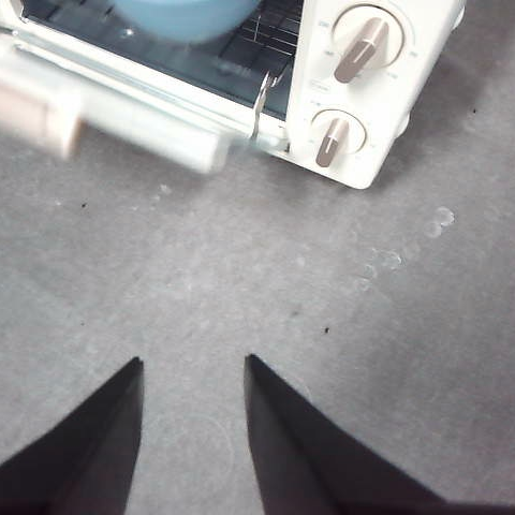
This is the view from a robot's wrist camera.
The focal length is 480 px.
| forward end effector travel left to the blue bowl at (184, 16) | 211 mm |
| the blue bowl at (184, 16) side-to-side offset from the jaws | left: 5 mm |
| vertical aim offset for the blue bowl at (184, 16), gripper frame | up: 100 mm |
